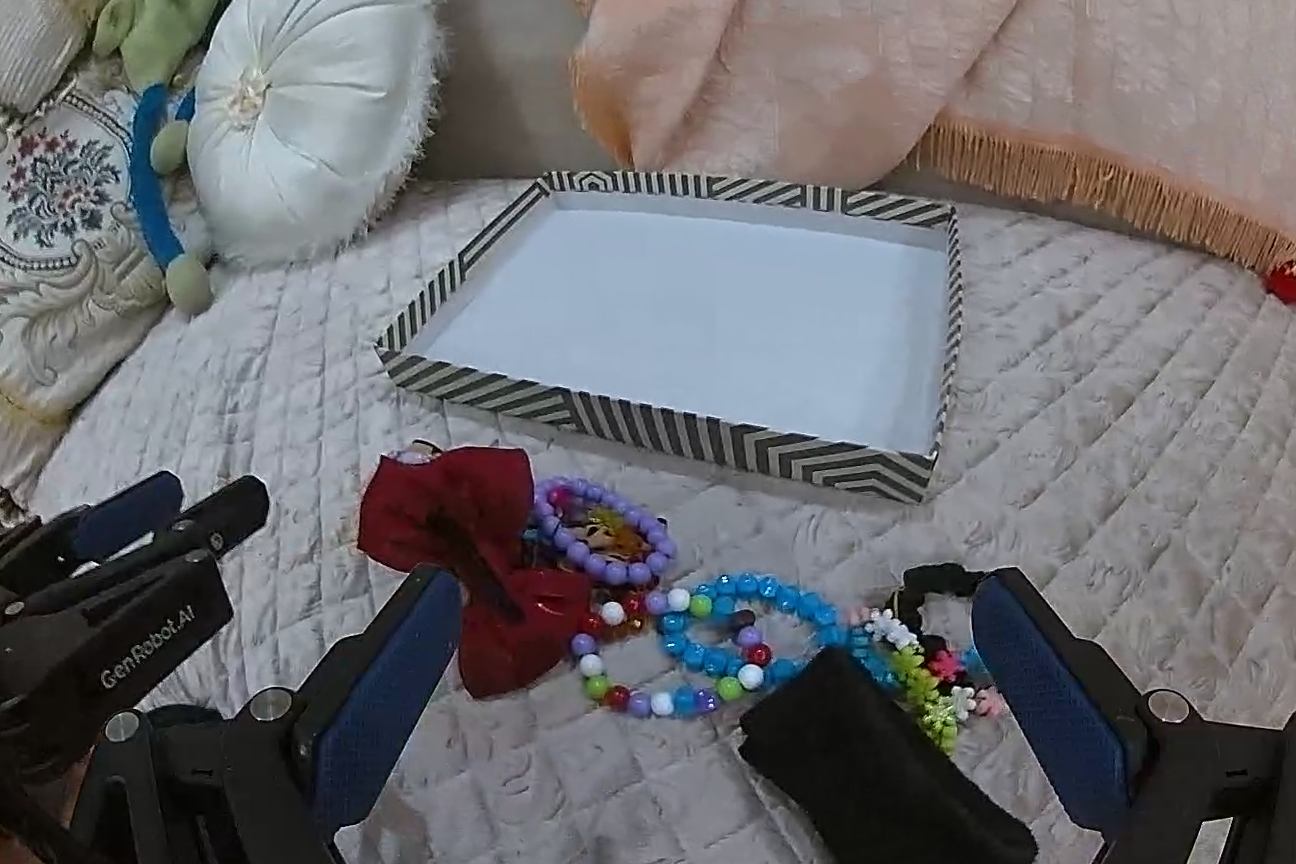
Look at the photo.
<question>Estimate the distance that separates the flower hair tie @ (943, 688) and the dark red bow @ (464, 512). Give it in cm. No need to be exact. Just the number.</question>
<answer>19</answer>
